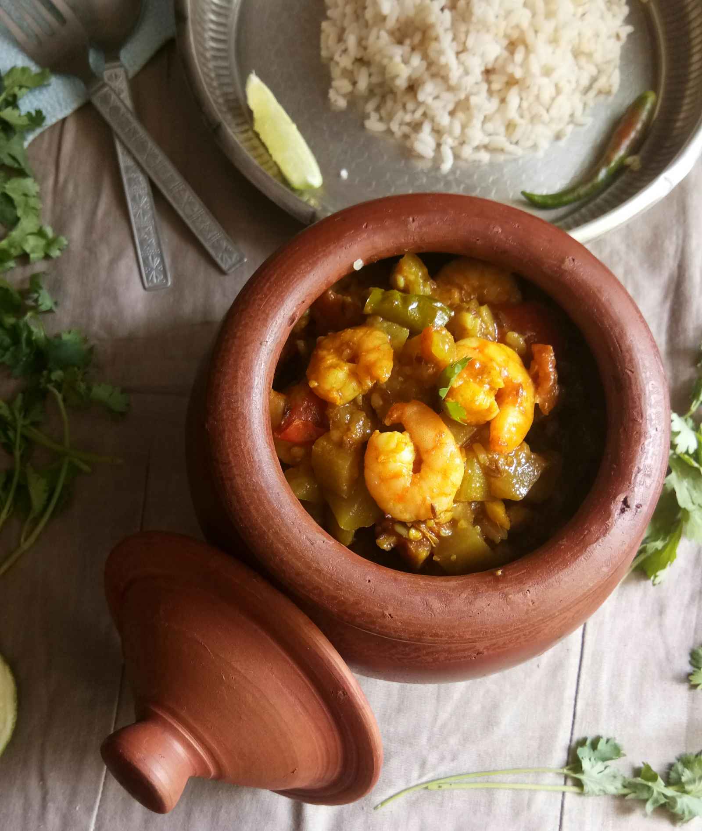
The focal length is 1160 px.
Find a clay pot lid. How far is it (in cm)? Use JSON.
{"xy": [229, 681], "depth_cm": 36.5}
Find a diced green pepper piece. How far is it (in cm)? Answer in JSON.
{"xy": [406, 309], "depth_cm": 37.9}
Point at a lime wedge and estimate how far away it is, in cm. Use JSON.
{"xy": [282, 136], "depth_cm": 49.9}
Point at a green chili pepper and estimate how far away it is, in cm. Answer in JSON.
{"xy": [610, 158], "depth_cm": 51.0}
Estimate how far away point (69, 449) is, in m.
0.489
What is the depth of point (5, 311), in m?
0.499
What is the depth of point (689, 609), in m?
0.504
